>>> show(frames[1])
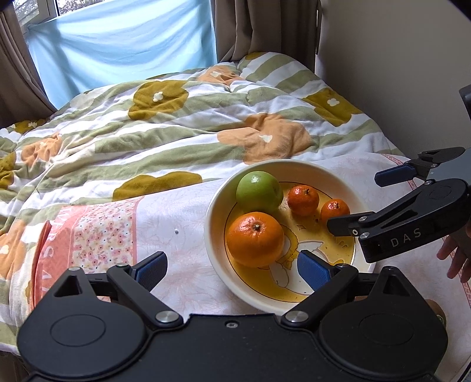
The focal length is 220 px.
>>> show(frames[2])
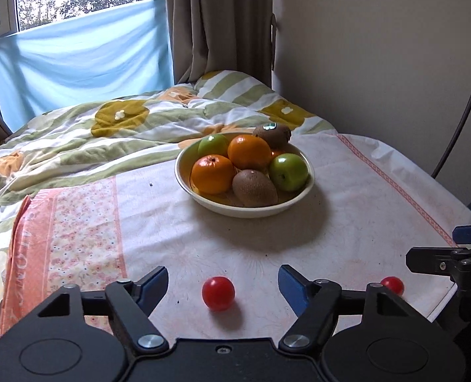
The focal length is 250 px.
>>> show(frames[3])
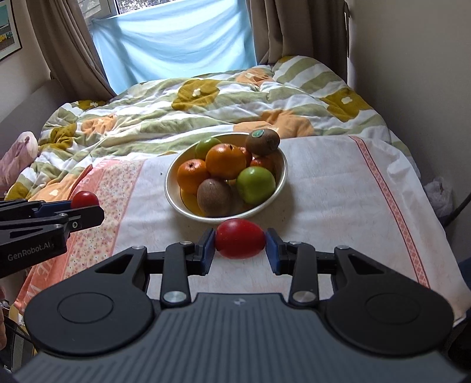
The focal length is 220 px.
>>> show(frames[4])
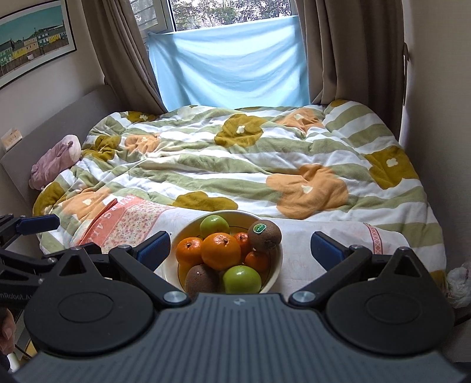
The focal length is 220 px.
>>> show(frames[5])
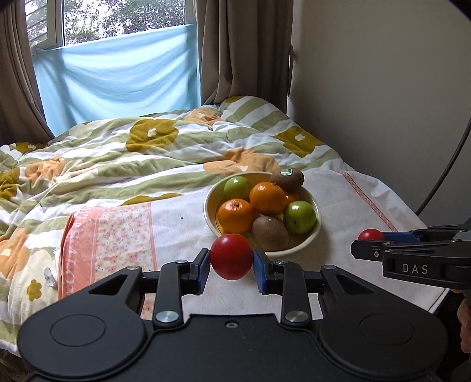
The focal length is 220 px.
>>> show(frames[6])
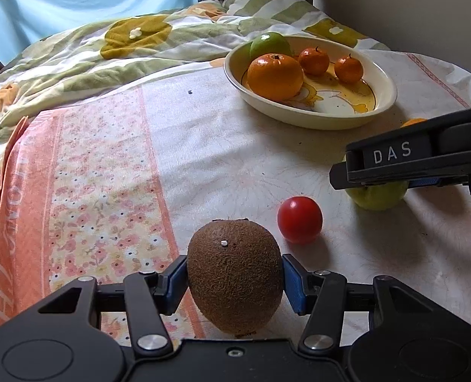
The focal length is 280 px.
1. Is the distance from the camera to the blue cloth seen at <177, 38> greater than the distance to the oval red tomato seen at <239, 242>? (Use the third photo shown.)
Yep.
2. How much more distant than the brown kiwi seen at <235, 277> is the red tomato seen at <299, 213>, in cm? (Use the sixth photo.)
6.6
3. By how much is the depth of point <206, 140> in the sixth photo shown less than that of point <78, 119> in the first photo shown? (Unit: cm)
53.1
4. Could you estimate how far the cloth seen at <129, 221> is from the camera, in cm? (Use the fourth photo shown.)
48.6
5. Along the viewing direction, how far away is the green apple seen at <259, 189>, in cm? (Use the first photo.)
23.8
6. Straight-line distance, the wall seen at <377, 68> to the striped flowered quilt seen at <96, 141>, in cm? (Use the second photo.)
116.0
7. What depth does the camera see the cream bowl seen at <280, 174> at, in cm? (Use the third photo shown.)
34.1
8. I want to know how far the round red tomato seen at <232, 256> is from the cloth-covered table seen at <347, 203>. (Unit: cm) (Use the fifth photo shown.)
38.9
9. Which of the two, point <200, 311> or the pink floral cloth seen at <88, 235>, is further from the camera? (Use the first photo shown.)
pink floral cloth seen at <88, 235>
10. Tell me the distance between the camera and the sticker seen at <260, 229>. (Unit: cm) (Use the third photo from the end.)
32.9
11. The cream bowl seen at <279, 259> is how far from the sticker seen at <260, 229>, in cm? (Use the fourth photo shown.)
5.6
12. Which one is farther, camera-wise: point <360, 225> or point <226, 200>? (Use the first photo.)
point <226, 200>
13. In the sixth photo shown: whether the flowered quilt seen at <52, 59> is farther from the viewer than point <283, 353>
Yep.
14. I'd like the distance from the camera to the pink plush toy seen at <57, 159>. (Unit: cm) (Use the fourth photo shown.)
93.7
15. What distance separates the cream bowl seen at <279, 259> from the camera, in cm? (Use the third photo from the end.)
31.6
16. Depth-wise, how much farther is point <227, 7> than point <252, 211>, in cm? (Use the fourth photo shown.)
46.7
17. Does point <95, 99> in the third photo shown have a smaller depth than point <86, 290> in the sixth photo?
Nope.
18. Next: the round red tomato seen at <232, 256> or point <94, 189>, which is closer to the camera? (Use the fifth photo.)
round red tomato seen at <232, 256>
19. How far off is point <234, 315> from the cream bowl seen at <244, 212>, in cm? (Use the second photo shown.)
11.5
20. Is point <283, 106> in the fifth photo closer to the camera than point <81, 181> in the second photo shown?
Nope.
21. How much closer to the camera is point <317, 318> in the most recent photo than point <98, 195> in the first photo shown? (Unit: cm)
49.1
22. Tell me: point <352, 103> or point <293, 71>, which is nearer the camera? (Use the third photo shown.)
point <352, 103>
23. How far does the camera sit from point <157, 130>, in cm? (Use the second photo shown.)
84.6
